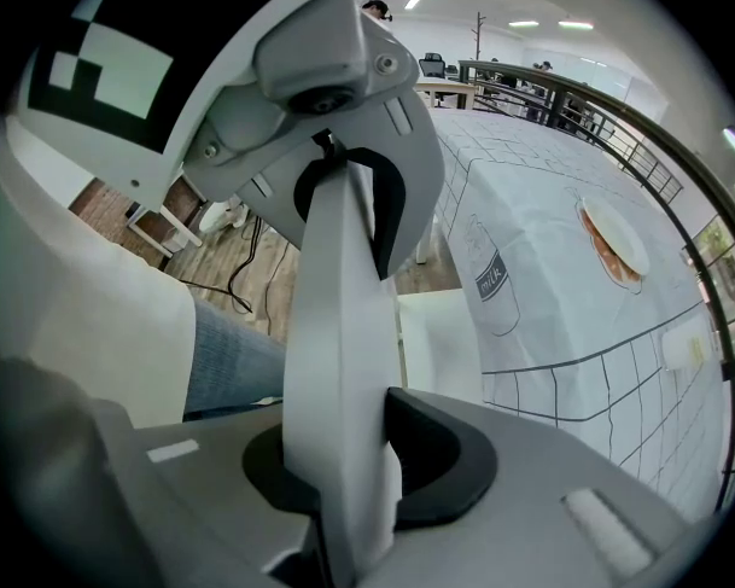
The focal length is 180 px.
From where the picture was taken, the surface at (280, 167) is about seven centimetres away.
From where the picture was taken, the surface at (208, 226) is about one hundred twenty-five centimetres away.
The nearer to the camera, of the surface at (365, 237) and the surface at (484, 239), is the surface at (365, 237).
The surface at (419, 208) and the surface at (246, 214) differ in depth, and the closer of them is the surface at (419, 208).
